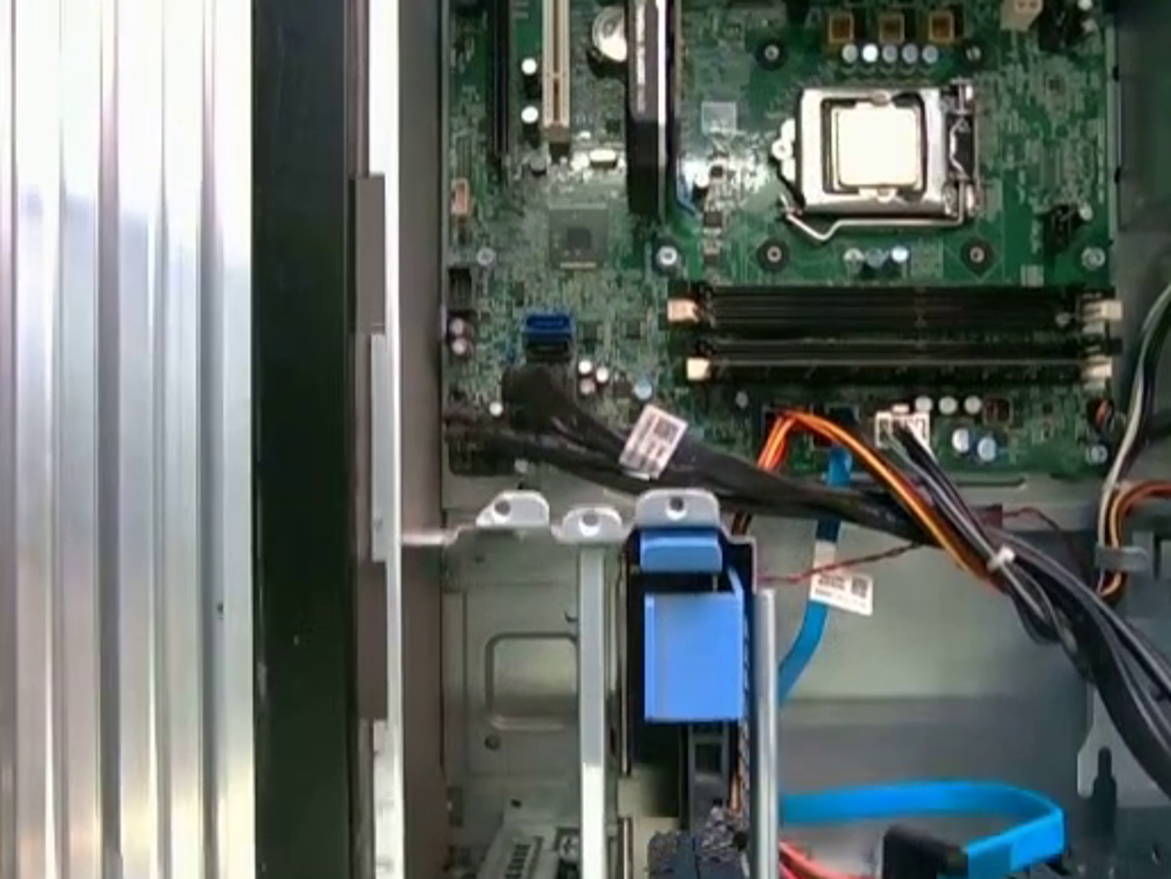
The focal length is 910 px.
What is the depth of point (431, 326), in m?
0.317
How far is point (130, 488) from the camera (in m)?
0.344
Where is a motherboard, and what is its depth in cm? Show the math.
Position in the image: (755, 190)
Opposite edges: (447, 222), (1110, 222)
Apparent size = 1110 - 447 = 663 px
Real size ≈ 24.4 cm
Depth = focal length × real size / apparent size = 910 × 24.4 / 663 = 33.5 cm
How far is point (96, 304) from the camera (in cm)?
34.4
